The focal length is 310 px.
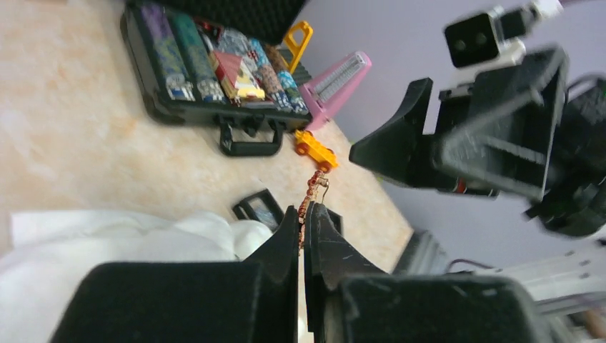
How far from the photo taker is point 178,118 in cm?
45.2

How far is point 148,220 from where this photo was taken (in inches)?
14.45

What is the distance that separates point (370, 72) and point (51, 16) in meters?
0.67

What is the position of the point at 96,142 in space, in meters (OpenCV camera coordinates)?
(-0.264, -0.036, 0.381)

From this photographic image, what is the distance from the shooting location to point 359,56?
635 mm

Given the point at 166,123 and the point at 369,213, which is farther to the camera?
the point at 369,213

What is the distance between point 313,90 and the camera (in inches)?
27.40

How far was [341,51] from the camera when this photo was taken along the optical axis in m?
0.85

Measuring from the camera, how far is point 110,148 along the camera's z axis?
0.39m

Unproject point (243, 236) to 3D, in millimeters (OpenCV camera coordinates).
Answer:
(-73, 74, 349)

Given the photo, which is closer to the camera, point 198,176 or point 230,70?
point 198,176

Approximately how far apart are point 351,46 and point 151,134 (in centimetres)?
59.6

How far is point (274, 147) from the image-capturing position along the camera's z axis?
1.897 feet

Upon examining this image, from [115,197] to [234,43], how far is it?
1.205 feet

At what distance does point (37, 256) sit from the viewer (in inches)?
10.19

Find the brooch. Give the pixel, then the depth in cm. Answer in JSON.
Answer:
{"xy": [314, 191], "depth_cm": 15.9}

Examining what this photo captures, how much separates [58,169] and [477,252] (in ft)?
2.99

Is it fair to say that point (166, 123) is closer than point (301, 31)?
Yes
